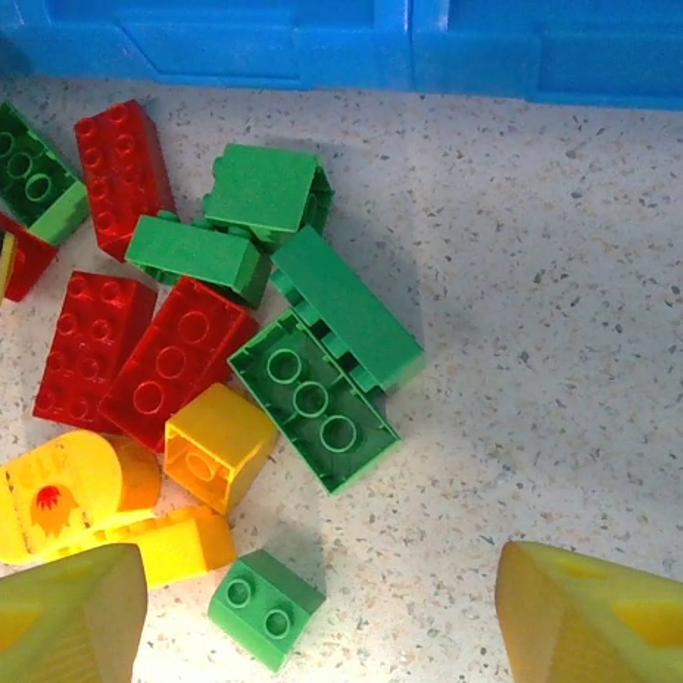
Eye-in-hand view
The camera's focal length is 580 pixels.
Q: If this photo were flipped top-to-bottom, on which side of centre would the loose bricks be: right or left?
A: left
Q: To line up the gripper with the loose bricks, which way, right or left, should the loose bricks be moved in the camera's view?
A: right
